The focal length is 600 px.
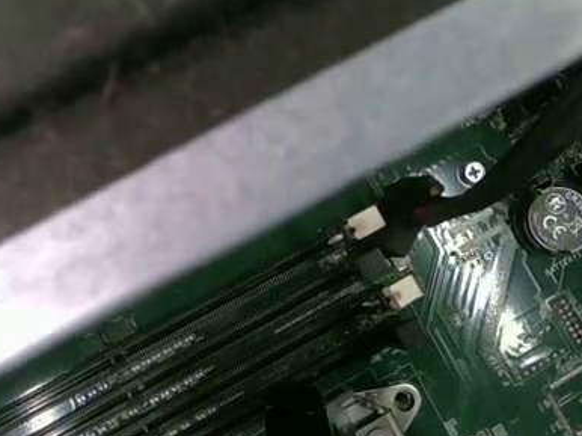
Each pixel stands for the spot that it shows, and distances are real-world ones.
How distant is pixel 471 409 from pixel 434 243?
4.8 centimetres

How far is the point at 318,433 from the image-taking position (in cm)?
11.8

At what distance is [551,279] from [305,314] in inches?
2.95

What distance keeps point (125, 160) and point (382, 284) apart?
5.66 inches

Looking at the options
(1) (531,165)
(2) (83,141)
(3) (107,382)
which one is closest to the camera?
(2) (83,141)

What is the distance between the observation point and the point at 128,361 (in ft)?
0.56

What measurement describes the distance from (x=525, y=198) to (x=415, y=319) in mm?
49

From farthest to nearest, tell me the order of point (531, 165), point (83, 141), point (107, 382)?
1. point (107, 382)
2. point (531, 165)
3. point (83, 141)

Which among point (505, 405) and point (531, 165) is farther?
point (505, 405)

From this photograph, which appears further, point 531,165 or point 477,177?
point 477,177

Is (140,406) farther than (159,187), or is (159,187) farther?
(140,406)

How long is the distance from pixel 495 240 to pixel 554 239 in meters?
0.02

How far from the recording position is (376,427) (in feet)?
0.55

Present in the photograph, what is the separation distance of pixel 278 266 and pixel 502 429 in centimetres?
7.9

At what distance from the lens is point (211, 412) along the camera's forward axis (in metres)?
0.17

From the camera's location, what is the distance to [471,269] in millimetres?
181

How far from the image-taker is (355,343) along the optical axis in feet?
0.57

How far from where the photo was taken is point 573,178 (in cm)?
18.6

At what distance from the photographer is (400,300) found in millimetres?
160

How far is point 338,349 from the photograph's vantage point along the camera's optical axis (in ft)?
0.57

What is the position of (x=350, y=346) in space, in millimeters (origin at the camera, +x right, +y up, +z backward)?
(17, -36, -174)

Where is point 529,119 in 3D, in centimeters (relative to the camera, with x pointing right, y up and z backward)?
(7.5, 3.1, -18.7)

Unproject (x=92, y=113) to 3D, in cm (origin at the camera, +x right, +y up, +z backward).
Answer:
(-1.0, 0.5, -2.8)
